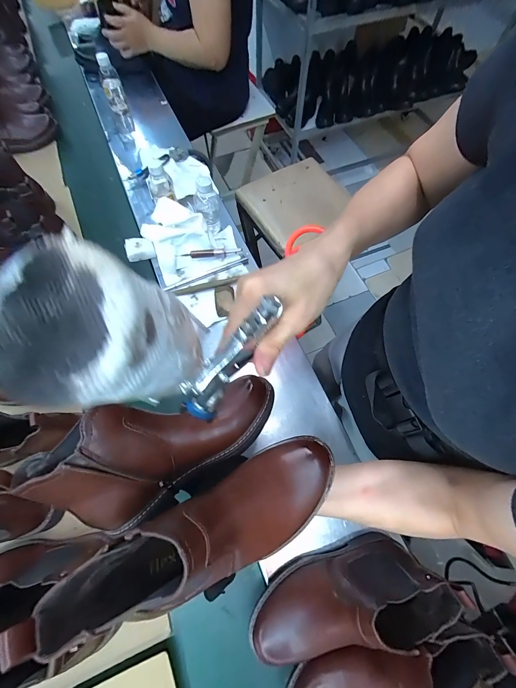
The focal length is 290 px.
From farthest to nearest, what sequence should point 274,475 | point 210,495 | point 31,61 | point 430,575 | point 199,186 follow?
point 31,61, point 199,186, point 430,575, point 274,475, point 210,495

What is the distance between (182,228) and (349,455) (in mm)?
596

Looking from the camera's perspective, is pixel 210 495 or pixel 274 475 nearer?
pixel 210 495

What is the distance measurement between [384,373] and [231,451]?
219mm

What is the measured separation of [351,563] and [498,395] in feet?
1.161

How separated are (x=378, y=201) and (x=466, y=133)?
8.2cm

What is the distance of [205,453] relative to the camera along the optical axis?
332 millimetres

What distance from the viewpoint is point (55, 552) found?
0.426 m

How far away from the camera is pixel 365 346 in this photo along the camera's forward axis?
43.6 centimetres

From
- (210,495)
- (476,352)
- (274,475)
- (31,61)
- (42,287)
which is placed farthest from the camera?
(31,61)

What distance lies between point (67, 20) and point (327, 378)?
6.095ft

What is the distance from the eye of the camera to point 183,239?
0.671 meters

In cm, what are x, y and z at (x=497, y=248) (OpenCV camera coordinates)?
(16.1, -6.4, 19.2)

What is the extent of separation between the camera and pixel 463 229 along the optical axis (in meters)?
0.218

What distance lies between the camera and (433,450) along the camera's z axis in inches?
13.56

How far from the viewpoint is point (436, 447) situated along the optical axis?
1.123 feet

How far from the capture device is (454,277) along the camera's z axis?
224mm

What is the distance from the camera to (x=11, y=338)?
123 mm

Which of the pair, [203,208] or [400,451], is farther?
[203,208]

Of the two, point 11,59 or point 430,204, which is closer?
point 430,204

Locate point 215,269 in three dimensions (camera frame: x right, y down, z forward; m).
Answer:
(-0.101, -0.175, 0.676)

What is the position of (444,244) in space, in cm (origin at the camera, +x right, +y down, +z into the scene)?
(15.4, -8.2, 23.6)

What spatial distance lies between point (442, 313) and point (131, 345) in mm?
234
